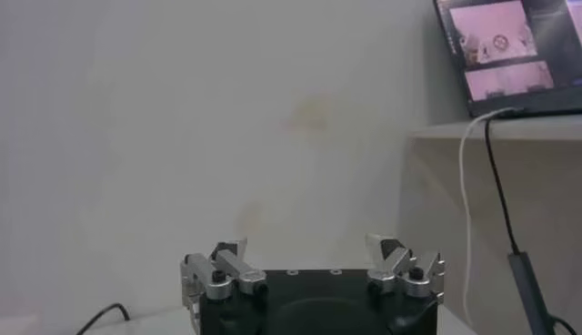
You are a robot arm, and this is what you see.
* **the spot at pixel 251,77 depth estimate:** 23.4 in
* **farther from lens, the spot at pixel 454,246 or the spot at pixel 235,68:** the spot at pixel 454,246
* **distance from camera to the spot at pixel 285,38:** 23.7 in
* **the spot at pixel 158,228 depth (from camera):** 22.6 in
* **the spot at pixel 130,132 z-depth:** 22.0 in
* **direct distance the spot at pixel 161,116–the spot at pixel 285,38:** 11.3 in
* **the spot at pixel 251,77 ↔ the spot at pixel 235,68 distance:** 1.4 in
